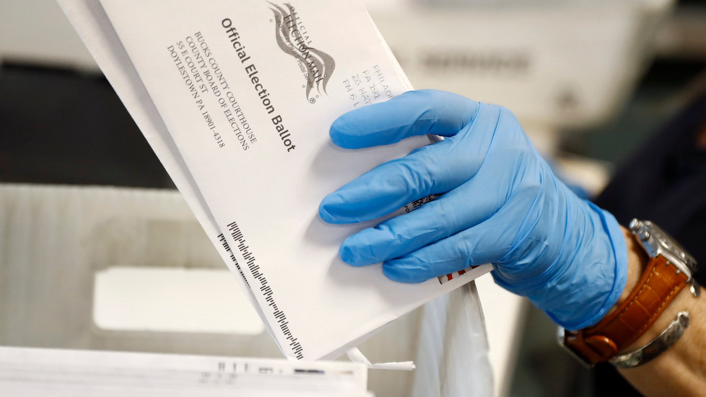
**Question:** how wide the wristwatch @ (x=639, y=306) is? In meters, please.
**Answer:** About 0.033 meters.

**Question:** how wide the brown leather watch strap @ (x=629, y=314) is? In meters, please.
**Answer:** About 0.018 meters.

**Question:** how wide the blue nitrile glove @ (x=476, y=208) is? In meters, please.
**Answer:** About 0.084 meters.

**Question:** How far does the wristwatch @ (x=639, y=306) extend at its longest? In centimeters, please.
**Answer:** About 7.7 centimeters.

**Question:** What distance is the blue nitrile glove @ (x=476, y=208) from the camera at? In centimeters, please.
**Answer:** About 22.0 centimeters.

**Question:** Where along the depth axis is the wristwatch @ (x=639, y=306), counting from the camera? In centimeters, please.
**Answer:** About 24.3 centimeters.

